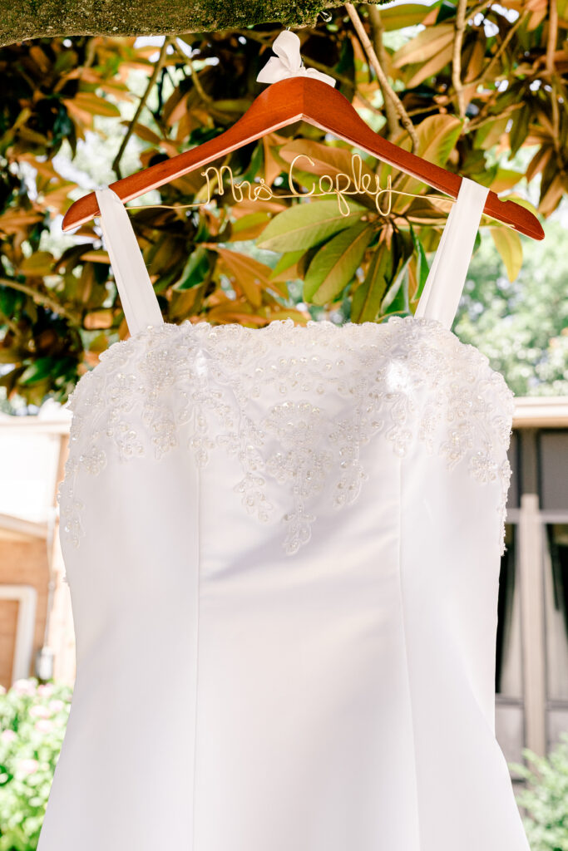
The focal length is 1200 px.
Prompt: I need the length of the beaded lace appliqué at (306, 412).
Response: close to 40.0 centimeters

Prompt: What length does the wooden hanger at (321, 116) have?
Response: Maybe 43.6 centimeters.

Prompt: Quick one: the green leaf at (307, 225) or the beaded lace appliqué at (306, 412), which is farther out from the camera?
Response: Looks like the green leaf.

